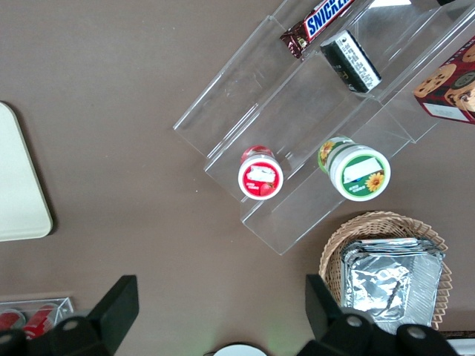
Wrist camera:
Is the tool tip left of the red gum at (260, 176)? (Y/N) Y
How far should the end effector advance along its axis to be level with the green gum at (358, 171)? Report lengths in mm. 128 millimeters
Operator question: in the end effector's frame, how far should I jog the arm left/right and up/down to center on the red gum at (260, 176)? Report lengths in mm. right 32 millimeters / up 31 millimeters
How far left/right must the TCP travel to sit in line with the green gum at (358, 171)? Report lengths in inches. right 5 inches
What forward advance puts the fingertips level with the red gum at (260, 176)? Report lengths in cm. 20 centimeters
